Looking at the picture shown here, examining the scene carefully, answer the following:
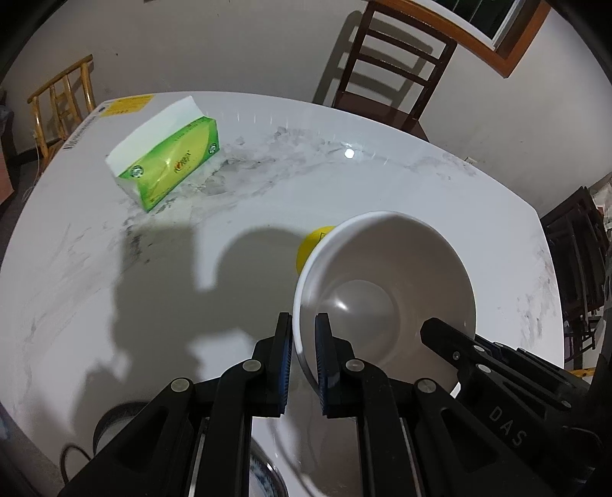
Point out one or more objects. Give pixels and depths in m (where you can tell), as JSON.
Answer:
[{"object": "dark wooden chair", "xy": [394, 73]}, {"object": "white bowl", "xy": [386, 291], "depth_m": 0.159}, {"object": "green tissue box", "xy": [168, 164], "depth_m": 0.216}]

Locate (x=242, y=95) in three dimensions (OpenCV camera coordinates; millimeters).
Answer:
(-117, -312, 357)

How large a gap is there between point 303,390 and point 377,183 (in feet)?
0.933

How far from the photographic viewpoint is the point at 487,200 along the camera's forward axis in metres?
0.383

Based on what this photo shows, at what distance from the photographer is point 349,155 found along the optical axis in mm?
331

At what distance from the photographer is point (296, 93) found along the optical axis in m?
0.814

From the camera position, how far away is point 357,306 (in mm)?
157

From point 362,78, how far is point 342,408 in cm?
104.7

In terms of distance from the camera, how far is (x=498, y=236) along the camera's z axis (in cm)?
34.6

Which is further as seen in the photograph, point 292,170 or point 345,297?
point 292,170

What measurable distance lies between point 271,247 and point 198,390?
19.1cm

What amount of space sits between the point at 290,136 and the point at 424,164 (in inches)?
9.72

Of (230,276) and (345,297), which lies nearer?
(345,297)

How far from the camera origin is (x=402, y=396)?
0.064m

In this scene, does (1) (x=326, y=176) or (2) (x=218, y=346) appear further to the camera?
(1) (x=326, y=176)

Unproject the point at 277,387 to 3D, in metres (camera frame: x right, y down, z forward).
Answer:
(-0.009, 0.042, 0.070)

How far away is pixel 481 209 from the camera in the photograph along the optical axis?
0.361 metres

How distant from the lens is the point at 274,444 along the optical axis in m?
0.170
